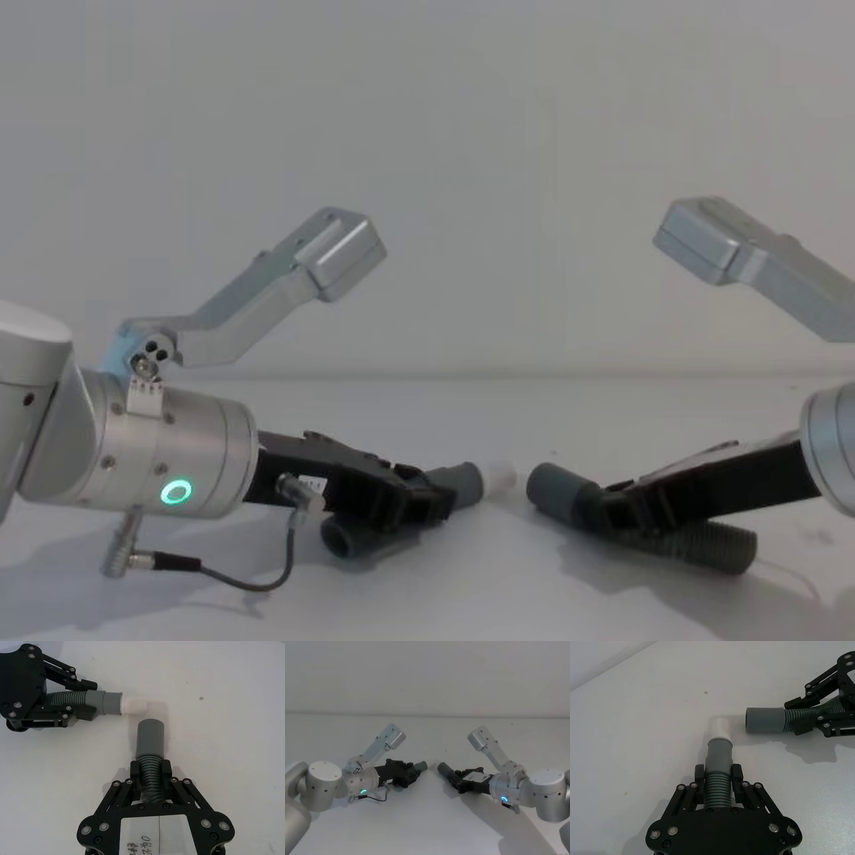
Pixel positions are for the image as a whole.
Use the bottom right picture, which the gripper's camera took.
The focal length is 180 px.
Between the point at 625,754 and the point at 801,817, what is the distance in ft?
0.478

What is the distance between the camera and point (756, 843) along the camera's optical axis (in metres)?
0.077

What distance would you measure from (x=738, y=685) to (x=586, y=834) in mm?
202

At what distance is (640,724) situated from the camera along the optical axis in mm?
160

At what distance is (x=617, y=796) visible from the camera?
12.2 cm

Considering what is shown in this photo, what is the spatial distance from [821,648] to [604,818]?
0.393 m

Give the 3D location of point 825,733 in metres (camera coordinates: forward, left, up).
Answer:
(0.143, -0.093, 0.012)

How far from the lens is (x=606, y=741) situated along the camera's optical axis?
0.146 m

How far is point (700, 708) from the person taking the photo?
0.182 meters

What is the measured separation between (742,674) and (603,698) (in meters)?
0.166

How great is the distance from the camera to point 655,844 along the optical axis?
0.256 ft

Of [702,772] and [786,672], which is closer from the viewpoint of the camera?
[702,772]

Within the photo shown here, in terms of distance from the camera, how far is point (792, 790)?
142 millimetres

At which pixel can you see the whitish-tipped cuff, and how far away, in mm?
(719,751), 149 mm

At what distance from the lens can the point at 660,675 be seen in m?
0.206

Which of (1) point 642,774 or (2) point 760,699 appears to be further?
(2) point 760,699

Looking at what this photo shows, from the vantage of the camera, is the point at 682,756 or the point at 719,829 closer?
the point at 719,829

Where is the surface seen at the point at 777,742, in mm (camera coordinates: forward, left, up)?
(170, -64, 6)
